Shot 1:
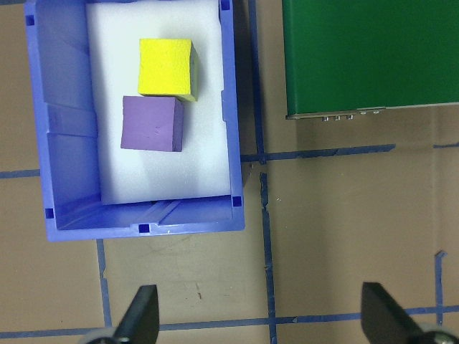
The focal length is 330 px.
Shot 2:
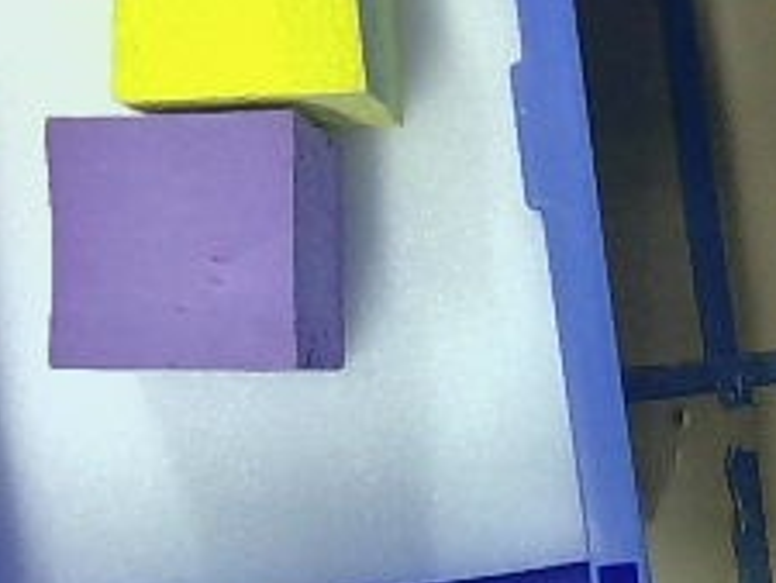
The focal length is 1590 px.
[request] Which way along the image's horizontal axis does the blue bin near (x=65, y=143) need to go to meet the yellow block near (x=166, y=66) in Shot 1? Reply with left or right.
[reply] right
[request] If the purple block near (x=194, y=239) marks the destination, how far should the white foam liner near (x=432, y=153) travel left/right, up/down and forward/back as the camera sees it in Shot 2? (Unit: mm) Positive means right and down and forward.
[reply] (-48, 32, -62)
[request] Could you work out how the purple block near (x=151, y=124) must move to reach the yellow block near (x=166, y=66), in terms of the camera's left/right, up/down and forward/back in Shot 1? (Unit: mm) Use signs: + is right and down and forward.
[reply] (18, -63, -5)
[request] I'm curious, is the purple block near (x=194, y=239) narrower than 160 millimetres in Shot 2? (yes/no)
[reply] Yes.
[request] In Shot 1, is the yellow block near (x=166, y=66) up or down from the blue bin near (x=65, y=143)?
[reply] up
